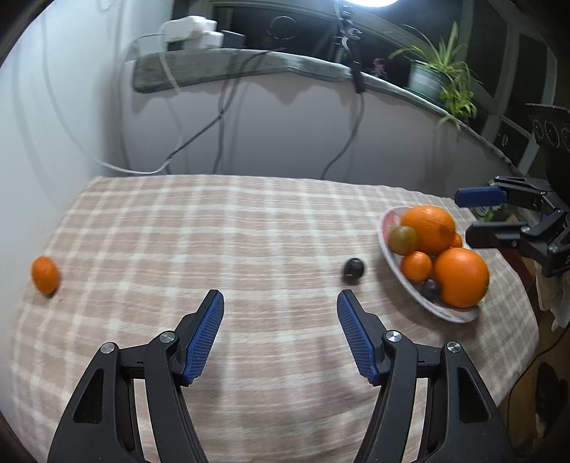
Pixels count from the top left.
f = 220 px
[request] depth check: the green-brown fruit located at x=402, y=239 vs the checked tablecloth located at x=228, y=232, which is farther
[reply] The checked tablecloth
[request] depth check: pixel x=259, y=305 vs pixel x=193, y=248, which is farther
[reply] Pixel x=193, y=248
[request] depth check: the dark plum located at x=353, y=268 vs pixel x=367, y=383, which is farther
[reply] The dark plum located at x=353, y=268
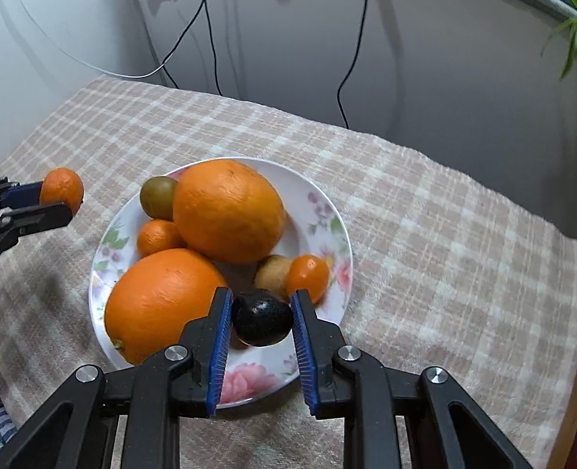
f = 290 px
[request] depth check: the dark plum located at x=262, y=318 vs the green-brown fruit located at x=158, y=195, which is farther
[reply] The green-brown fruit
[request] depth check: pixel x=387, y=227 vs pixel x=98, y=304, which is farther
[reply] Pixel x=387, y=227
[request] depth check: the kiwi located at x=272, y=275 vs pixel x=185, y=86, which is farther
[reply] Pixel x=185, y=86
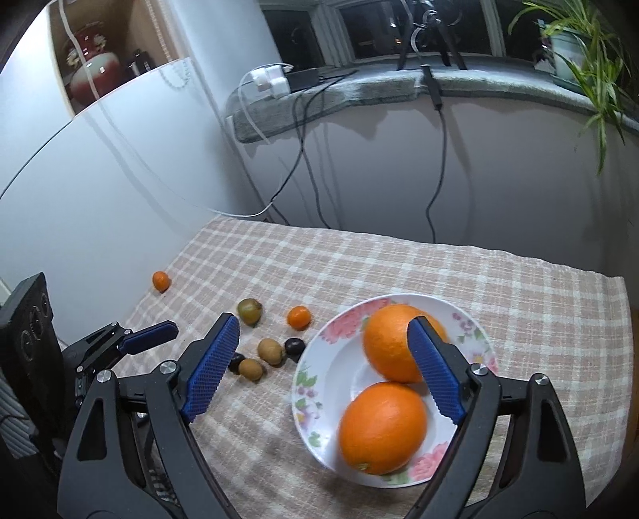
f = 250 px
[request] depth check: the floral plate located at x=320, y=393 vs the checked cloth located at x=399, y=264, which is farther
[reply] The checked cloth
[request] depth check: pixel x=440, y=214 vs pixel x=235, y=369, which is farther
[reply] Pixel x=440, y=214
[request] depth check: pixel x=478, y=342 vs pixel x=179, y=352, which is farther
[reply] Pixel x=179, y=352
